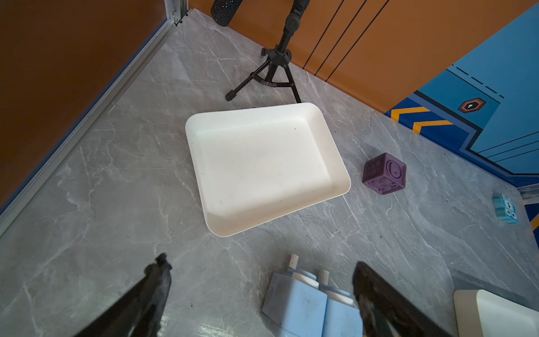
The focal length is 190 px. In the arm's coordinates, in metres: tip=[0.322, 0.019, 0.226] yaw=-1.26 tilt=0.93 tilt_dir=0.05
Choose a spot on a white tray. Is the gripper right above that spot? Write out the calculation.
White tray: at (270, 167)
Going straight down, the gripper lands at: (218, 261)
Error right in the image ≈ 0.083 m
Error up in the image ≈ 0.150 m
Image right, in the arm's axes = (cos(yaw), sin(yaw)) = (cos(-1.26), sin(-1.26)) = (0.306, -0.952)
Image up, in the arm's axes = (-sin(yaw), cos(yaw)) = (0.952, 0.306)
Move = error right · image right + error up · image up = 0.083 · (0.306, -0.952) + 0.150 · (0.952, 0.306) = (0.168, -0.033) m
Goal = tip + move = (0.322, 0.019) + (0.168, -0.033) = (0.490, -0.014) m
Length of the move = √(0.168² + (-0.033)²) = 0.171 m
Lined up (within 0.02 m)? 0.171 ≥ 0.02, so no
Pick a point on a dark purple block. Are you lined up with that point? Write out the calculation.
Dark purple block: at (384, 173)
Going straight down, the gripper lands at: (218, 261)
Error right in the image ≈ 0.308 m
Error up in the image ≈ 0.145 m
Image right, in the arm's axes = (cos(yaw), sin(yaw)) = (cos(-1.26), sin(-1.26)) = (0.306, -0.952)
Image up, in the arm's axes = (-sin(yaw), cos(yaw)) = (0.952, 0.306)
Move = error right · image right + error up · image up = 0.308 · (0.306, -0.952) + 0.145 · (0.952, 0.306) = (0.232, -0.249) m
Goal = tip + move = (0.322, 0.019) + (0.232, -0.249) = (0.554, -0.230) m
Length of the move = √(0.232² + (-0.249)²) = 0.340 m
Lined up (within 0.02 m)? 0.340 ≥ 0.02, so no
